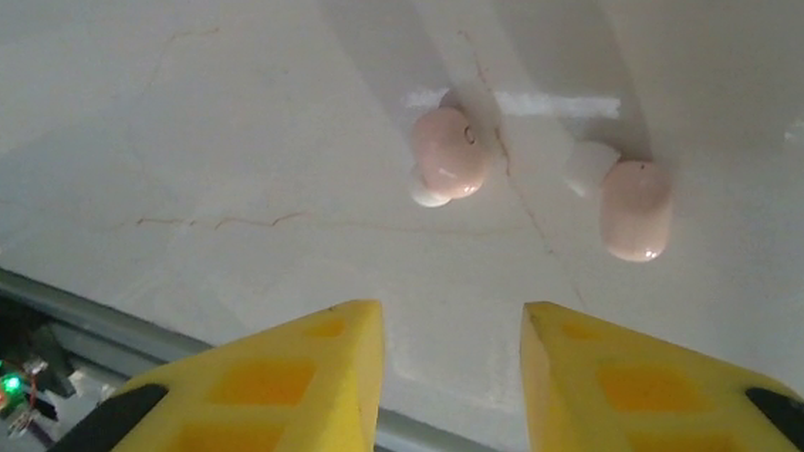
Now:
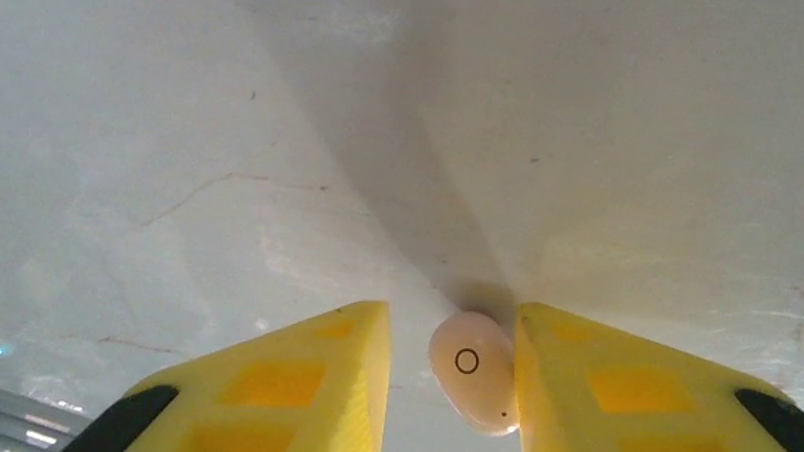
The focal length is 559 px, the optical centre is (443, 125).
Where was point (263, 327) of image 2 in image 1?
[216, 174]
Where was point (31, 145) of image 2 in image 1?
[84, 45]
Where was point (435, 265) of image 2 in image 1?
[282, 77]
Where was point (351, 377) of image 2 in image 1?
on the gripper
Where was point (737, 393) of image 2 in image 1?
on the gripper
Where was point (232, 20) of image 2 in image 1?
out of view
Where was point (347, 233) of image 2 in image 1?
[235, 64]
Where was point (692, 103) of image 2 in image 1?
out of view
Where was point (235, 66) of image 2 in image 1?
out of view
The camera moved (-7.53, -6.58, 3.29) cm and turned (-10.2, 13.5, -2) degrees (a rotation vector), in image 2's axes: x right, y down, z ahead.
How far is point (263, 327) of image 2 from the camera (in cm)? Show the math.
Same point in image 1: (216, 174)
Lens distortion: small
Corrected for the turn = (216, 174) rotated by (10.2, -13.5, 2) degrees = (42, 62)
Disparity in y = 62 − 327 = -265 px
Pixels from centre = 62 − 125 = -63 px
Depth = (focal length × move down − pixels from centre × move ahead) ÷ disparity = (559 × (-6.58) − (-63) × 3.29) ÷ (-265) = (-3678.22 − (-207.27)) ÷ (-265) = -3470.95 ÷ (-265) = 13.1 cm
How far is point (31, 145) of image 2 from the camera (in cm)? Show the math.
Same point in image 1: (84, 45)
Lens distortion: small
Corrected for the turn = (84, 45) rotated by (10.2, -13.5, 2) degrees = (-162, -110)
Disparity in y = -110 − 145 = -255 px
Pixels from centre = -110 − 125 = -235 px
Depth = (focal length × move down − pixels from centre × move ahead) ÷ disparity = (559 × (-6.58) − (-235) × 3.29) ÷ (-255) = (-3678.22 − (-773.15)) ÷ (-255) = -2905.07 ÷ (-255) = 11.4 cm
